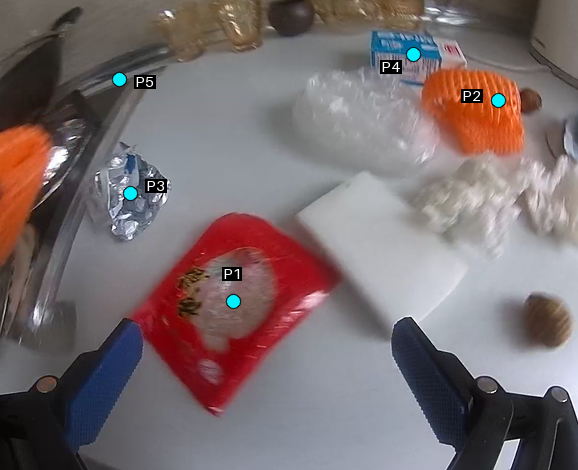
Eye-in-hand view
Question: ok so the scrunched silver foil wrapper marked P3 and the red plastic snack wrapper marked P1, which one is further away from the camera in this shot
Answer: scrunched silver foil wrapper

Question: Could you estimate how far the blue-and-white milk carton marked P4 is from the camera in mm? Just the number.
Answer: 253

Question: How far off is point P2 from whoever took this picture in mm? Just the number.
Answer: 192

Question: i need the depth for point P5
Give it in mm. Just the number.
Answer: 435

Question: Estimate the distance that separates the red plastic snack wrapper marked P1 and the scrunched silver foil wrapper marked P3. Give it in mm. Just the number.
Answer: 149

